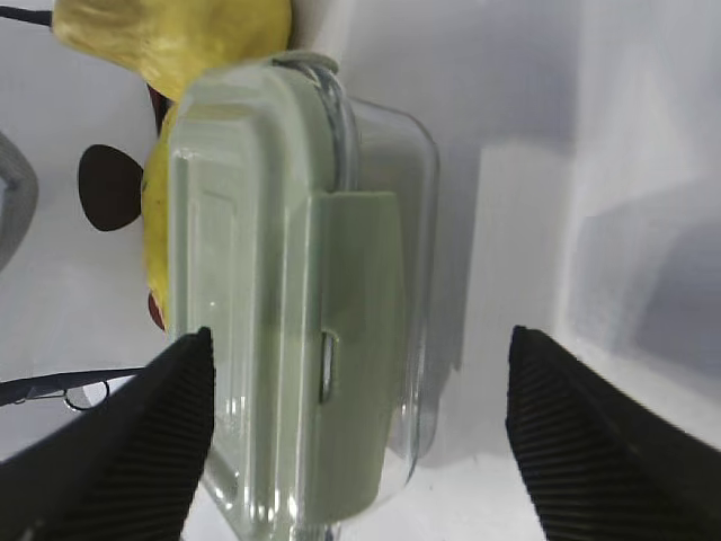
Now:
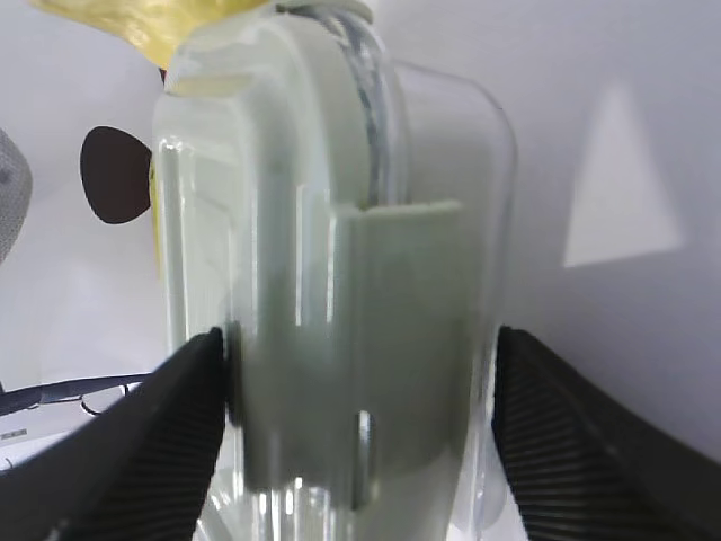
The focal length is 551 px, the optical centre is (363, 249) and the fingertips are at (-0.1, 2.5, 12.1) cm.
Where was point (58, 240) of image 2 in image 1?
[56, 244]
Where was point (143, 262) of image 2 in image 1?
[131, 264]
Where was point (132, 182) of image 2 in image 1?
[123, 193]
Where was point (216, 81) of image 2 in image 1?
[226, 108]
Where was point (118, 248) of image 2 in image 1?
[110, 253]
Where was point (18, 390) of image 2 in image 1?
[7, 382]
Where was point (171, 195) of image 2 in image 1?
[182, 194]
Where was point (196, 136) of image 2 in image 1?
[207, 148]
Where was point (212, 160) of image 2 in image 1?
[220, 165]
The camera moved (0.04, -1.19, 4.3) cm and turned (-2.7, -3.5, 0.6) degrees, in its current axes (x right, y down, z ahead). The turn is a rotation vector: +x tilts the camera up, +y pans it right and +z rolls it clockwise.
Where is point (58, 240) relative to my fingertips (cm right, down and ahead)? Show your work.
In image 1: (56, 244)
Lens distortion: small
Without the rotation = (56, 244) rotated by (2.7, 3.5, -0.6) degrees = (98, 222)
Shift in x = 98 − 58 = 40 px
Pixels from centre = 98 − 363 = -265 px
Depth = (focal length × move right − pixels from centre × move ahead) / shift = (551 × 0.04 − (-265) × 4.3) / 40 = (22.04 − (-1139.5)) / 40 = 1161.54 / 40 = 29.0 cm
Right of the camera ≈ -15.9 cm
Down from the camera ≈ -0.5 cm
Offset = (right, down, depth) − fingertips = (-15.9, -0.5, 29.0) − (-0.1, 2.5, 12.1) = (-15.8, -3.0, 16.9) cm
Between the fingers? no
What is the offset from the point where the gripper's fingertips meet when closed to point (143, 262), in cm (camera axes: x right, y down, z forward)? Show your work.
In image 1: (131, 264)
Lens distortion: small
Without the rotation = (131, 264) rotated by (2.7, 3.5, -0.6) degrees = (170, 240)
Shift in x = 170 − 143 = 27 px
Pixels from centre = 170 − 363 = -193 px
Depth = (focal length × move right − pixels from centre × move ahead) / shift = (551 × 0.04 − (-193) × 4.3) / 27 = (22.04 − (-829.9)) / 27 = 851.94 / 27 = 31.6 cm
Right of the camera = (x − centre x) × depth / focal length = (143 − 363) × 31.6 / 551 = -12.6 cm
Down from the camera = (y − centre y) × depth / focal length = (262 − 249) × 31.6 / 551 = 0.7 cm
Offset = (right, down, depth) − fingertips = (-12.6, 0.7, 31.6) − (-0.1, 2.5, 12.1) = (-12.5, -1.8, 19.5) cm
Between the fingers? no
